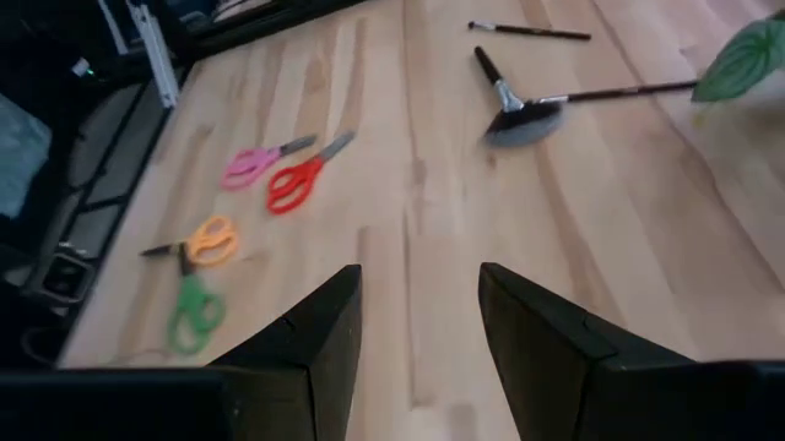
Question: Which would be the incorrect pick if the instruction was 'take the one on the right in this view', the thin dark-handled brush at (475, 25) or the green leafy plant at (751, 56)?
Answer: The thin dark-handled brush.

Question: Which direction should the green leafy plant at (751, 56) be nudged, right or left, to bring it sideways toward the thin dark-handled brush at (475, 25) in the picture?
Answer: Left.

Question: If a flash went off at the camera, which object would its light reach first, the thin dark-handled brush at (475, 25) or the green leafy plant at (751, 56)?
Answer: The green leafy plant.

